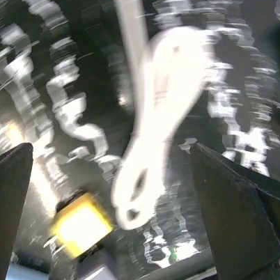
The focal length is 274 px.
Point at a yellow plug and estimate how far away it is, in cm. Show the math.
Location: (79, 225)
Edges: (62, 208), (91, 246)
Apparent size = √((91 − 62)² + (246 − 208)²) = 48 px
Physical size ≈ 4.5 cm
Depth = focal length × physical size ÷ apparent size = 274 × 4.5 ÷ 48 = 25.7 cm
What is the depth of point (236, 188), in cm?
9.4
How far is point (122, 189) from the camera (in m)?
0.27
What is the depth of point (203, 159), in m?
0.13
